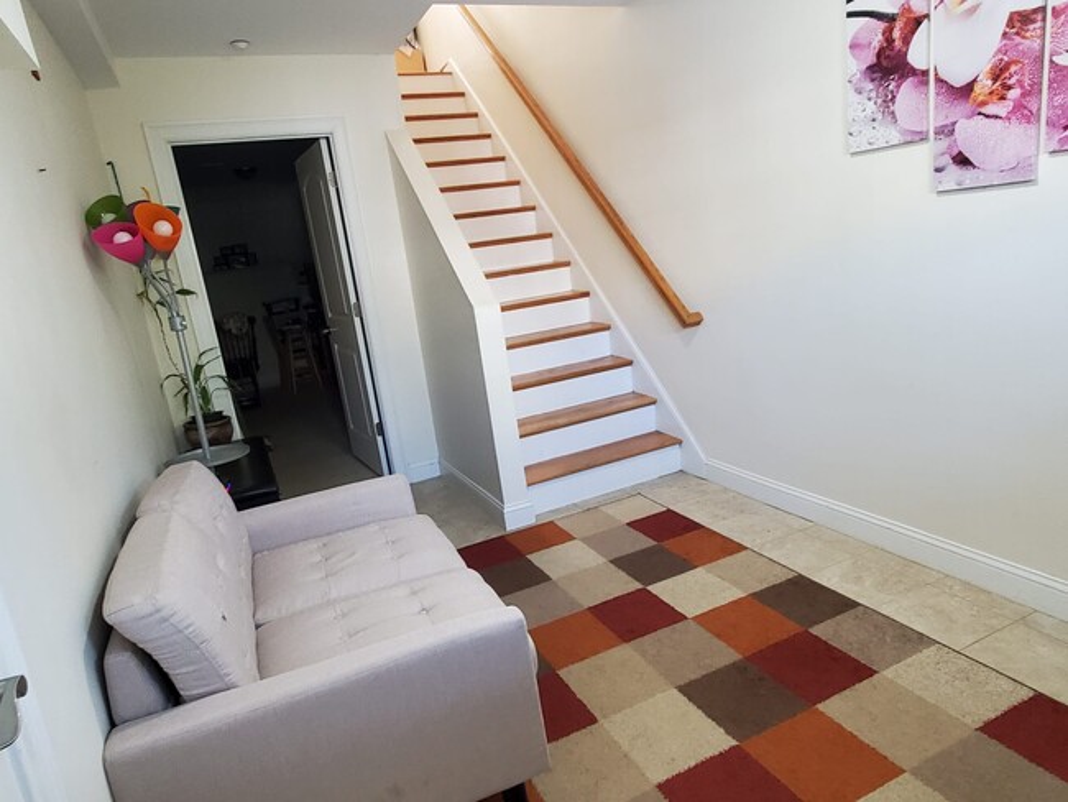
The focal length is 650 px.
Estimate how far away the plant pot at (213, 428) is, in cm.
324.8
